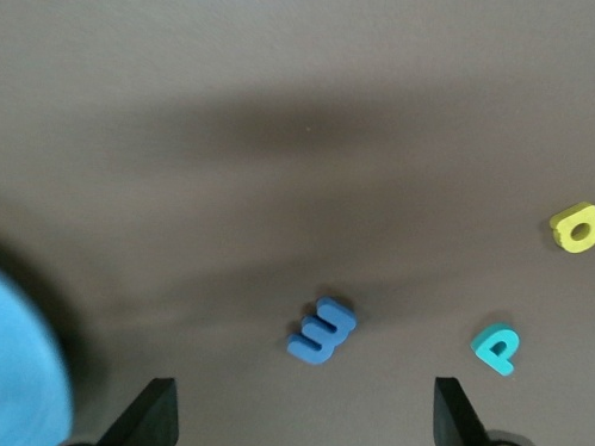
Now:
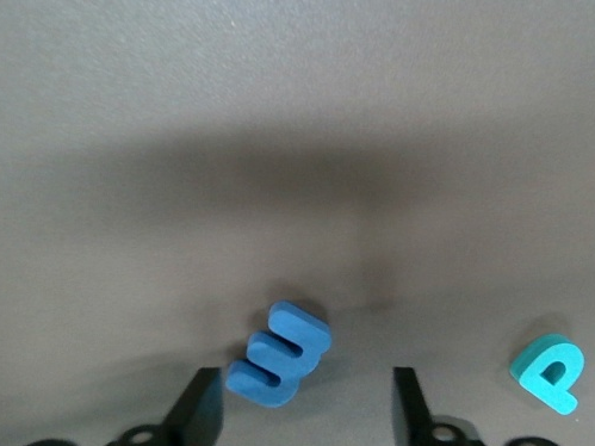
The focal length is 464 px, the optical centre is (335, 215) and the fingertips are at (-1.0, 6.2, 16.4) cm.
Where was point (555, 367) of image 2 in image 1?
[499, 345]
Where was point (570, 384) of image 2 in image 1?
[509, 356]
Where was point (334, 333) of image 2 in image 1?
[357, 317]
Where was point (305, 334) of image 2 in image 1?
[339, 319]
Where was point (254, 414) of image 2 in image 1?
[303, 368]
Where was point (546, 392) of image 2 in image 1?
[493, 361]
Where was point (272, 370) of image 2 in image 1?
[317, 340]
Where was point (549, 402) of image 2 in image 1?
[494, 367]
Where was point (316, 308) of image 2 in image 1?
[347, 302]
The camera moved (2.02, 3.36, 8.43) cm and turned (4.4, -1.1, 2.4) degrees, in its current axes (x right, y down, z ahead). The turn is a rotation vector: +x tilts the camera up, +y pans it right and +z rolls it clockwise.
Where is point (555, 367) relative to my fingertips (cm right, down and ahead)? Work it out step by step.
Same point in image 1: (499, 345)
Lens distortion: small
Without the rotation = (499, 345) rotated by (-4.4, 1.1, -2.4) degrees = (520, 378)
Shift in x = 520 - 555 = -35 px
Pixels from centre = 520 - 335 = 185 px
Depth = (focal length × move right - pixels from centre × move ahead) / shift = (464 × 2.02 - 185 × 8.43) / (-35) = (937.28 - 1559.55) / (-35) = -622.27 / (-35) = 17.8 cm
Right of the camera = (x - centre x) × depth / focal length = (555 - 335) × 17.8 / 464 = 8.4 cm
Down from the camera = (y - centre y) × depth / focal length = (367 - 215) × 17.8 / 464 = 5.8 cm
Offset = (right, down, depth) - fingertips = (8.4, 5.8, 17.8) - (-1.0, 6.2, 16.4) = (9.4, -0.4, 1.4) cm
Between the fingers? no
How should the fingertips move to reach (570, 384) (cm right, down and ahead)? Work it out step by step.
Same point in image 1: (509, 356)
Lens distortion: small
Without the rotation = (509, 356) rotated by (-4.4, 1.1, -2.4) degrees = (531, 389)
Shift in x = 531 - 570 = -39 px
Pixels from centre = 531 - 335 = 196 px
Depth = (focal length × move right - pixels from centre × move ahead) / shift = (464 × 2.02 - 196 × 8.43) / (-39) = (937.28 - 1652.28) / (-39) = -715 / (-39) = 18.3 cm
Right of the camera ≈ 9.4 cm
Down from the camera ≈ 6.8 cm
Offset = (right, down, depth) - fingertips = (9.4, 6.8, 18.3) - (-1.0, 6.2, 16.4) = (10.4, 0.6, 1.9) cm
Between the fingers? no
